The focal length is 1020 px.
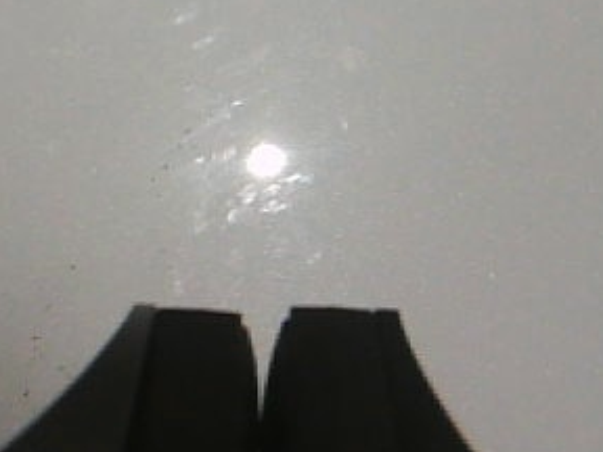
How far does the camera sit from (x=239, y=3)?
0.434 metres

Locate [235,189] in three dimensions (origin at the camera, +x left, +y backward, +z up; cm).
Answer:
(2.6, -39.6, 1.4)

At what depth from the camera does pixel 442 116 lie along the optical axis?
0.400m

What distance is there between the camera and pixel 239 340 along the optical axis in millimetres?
112

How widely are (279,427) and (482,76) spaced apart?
327 mm

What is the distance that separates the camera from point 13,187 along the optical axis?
16.03 inches

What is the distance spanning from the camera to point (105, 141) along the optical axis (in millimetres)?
412

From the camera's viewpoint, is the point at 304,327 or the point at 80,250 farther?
the point at 80,250

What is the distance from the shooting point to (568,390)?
352 mm

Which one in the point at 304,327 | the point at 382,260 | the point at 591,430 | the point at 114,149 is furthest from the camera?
the point at 114,149

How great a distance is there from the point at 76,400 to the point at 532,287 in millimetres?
292

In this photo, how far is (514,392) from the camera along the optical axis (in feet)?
1.160

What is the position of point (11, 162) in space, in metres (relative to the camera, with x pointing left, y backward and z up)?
(0.118, -0.413, 0.026)

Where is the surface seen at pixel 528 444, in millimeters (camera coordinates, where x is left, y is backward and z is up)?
(-74, -346, -71)

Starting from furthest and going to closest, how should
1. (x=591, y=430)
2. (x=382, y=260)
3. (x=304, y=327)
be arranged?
1. (x=382, y=260)
2. (x=591, y=430)
3. (x=304, y=327)

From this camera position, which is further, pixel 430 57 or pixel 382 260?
pixel 430 57

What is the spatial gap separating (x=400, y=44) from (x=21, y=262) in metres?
0.174

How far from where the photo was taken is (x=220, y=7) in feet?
1.424

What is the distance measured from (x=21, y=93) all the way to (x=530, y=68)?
209 mm

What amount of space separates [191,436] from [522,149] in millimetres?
315

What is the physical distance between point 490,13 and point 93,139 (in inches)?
6.71

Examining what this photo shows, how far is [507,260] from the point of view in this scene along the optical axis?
1.223 feet

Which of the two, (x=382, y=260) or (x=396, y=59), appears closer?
(x=382, y=260)
